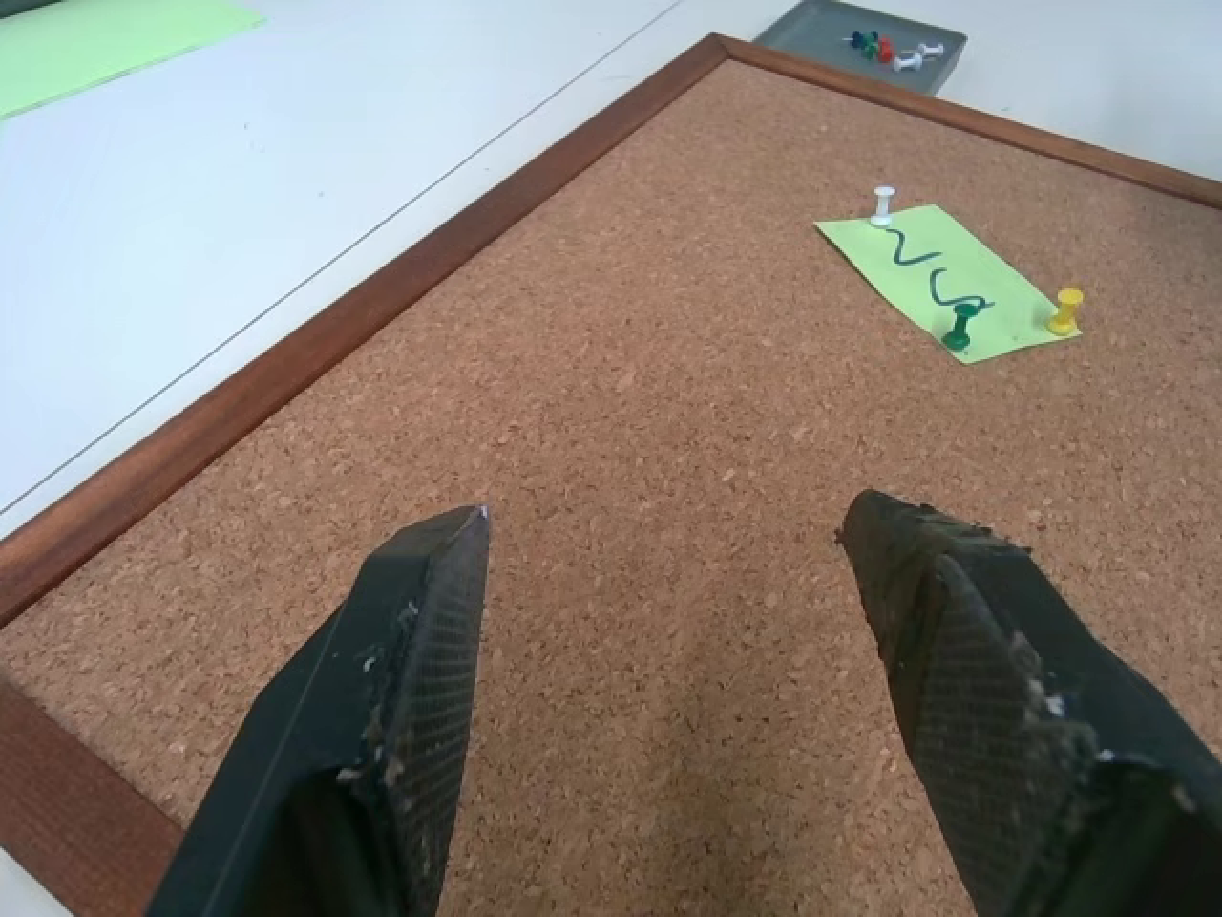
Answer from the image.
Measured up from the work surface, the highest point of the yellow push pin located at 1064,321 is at 2.4 centimeters.
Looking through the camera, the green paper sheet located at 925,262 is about 25.7 centimeters away.
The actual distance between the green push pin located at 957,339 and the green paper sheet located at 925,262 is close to 4.4 centimeters.
